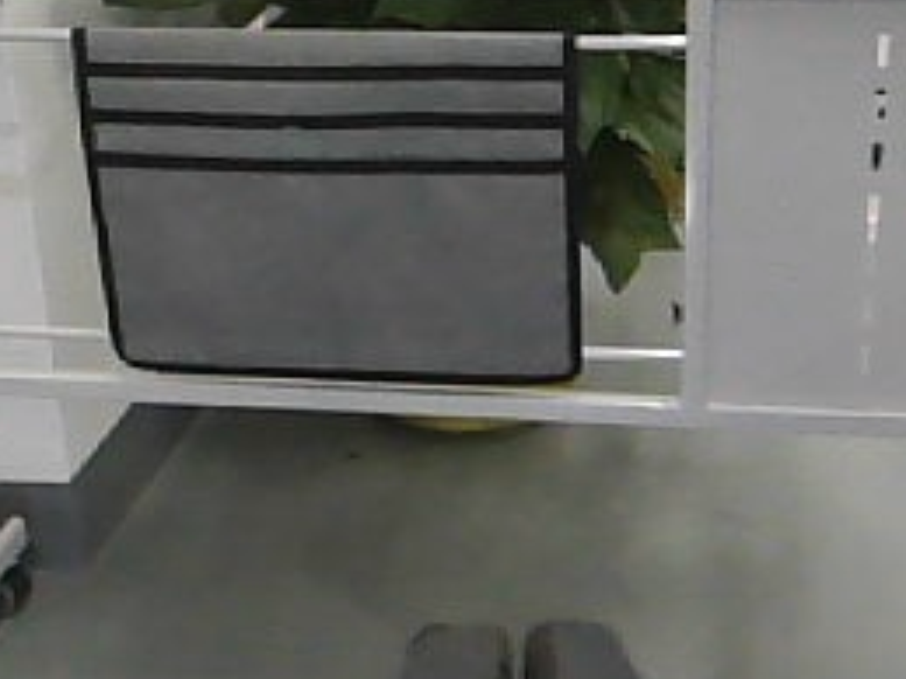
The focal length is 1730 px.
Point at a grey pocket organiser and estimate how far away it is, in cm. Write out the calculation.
Position in the image: (327, 201)
Edges: (96, 204), (575, 204)
Span in pixels = 575 - 96 = 479 px
Actual span ≈ 39.3 cm
Distance = focal length * actual span / span in pixels = 1730 * 39.3 / 479 = 141.9 cm
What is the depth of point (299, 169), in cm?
137.3
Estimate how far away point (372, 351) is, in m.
1.43
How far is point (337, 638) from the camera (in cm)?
185.9
